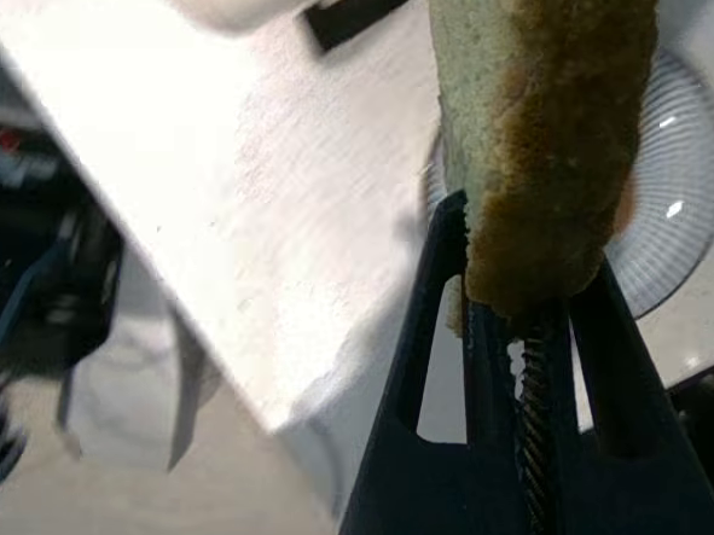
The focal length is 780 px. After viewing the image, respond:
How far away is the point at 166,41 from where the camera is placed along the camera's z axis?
406 millimetres

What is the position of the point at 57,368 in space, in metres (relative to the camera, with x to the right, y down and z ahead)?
(-0.453, 0.156, 1.252)

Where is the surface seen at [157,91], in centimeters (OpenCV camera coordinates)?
(-10.2, -9.1, 41.7)

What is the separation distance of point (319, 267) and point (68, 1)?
0.191 m

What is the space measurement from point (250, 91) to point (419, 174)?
102 mm

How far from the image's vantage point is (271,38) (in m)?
0.406

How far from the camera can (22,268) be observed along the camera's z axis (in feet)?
3.684

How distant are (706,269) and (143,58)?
36.2cm

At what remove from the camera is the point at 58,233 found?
111.8cm

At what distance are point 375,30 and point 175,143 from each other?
12.1 cm

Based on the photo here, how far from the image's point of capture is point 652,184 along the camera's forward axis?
455mm

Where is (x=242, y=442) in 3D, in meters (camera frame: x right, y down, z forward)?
(-0.204, 0.321, 1.463)

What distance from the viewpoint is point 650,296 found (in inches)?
18.25

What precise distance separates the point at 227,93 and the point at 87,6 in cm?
7.8

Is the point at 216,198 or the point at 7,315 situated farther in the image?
the point at 7,315

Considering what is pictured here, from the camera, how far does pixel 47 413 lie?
1.430 meters

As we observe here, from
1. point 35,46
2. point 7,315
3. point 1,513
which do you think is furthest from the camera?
point 1,513

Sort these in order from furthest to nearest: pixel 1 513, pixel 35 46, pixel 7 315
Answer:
pixel 1 513, pixel 7 315, pixel 35 46

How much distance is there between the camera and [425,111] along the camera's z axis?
1.394 feet

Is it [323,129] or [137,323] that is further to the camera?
[137,323]

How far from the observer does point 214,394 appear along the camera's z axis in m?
1.428

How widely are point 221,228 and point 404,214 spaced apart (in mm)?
104
